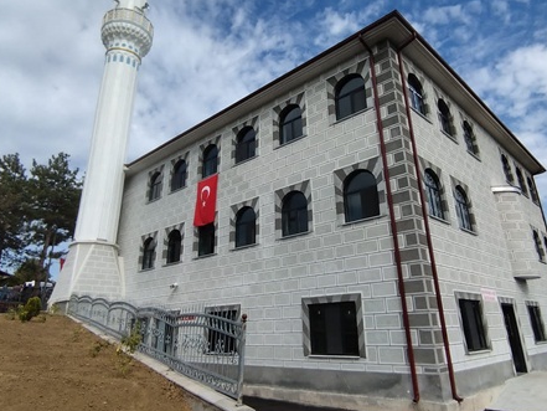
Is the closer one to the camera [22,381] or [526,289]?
[22,381]

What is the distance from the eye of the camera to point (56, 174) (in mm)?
30531

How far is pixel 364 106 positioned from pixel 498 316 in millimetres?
7674

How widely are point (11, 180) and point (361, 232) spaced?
27390 mm

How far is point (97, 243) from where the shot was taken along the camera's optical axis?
20.2 metres

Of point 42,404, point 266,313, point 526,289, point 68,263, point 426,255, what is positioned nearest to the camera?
point 42,404

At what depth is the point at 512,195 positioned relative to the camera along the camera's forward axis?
49.6ft

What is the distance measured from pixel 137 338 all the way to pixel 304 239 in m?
5.25

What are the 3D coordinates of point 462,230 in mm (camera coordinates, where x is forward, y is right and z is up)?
(11854, 5686, -695)

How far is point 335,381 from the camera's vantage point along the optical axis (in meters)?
10.4

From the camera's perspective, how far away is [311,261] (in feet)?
37.8

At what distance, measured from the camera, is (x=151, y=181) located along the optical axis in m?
20.3

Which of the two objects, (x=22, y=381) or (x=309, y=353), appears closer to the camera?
(x=22, y=381)

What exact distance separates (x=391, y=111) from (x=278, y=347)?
24.4ft

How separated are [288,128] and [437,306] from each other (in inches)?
289

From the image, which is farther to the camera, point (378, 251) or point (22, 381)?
point (378, 251)

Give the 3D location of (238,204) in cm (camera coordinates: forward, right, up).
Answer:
(1438, -124, 11)

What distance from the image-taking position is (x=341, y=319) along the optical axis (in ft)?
35.3

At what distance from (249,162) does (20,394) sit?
32.0 feet

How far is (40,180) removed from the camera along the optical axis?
29.9 m

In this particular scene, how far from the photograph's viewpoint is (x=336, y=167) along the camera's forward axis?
11.5 meters

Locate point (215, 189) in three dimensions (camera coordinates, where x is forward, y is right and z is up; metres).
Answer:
(15.51, -2.27, 0.70)

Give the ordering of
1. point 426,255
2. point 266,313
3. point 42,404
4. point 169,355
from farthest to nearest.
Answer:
1. point 266,313
2. point 426,255
3. point 169,355
4. point 42,404
